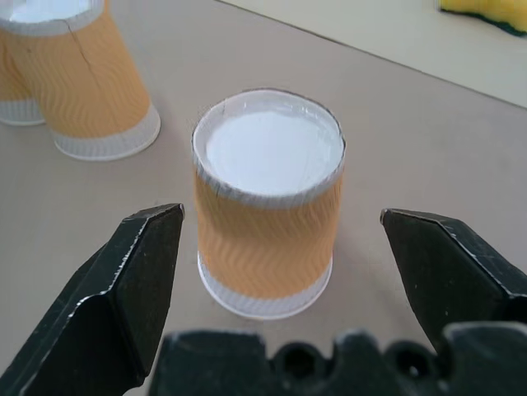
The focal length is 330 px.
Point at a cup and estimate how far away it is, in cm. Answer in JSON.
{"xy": [269, 148], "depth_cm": 11.3}
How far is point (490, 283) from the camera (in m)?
0.061
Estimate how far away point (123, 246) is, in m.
0.067
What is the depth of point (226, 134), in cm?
11.8
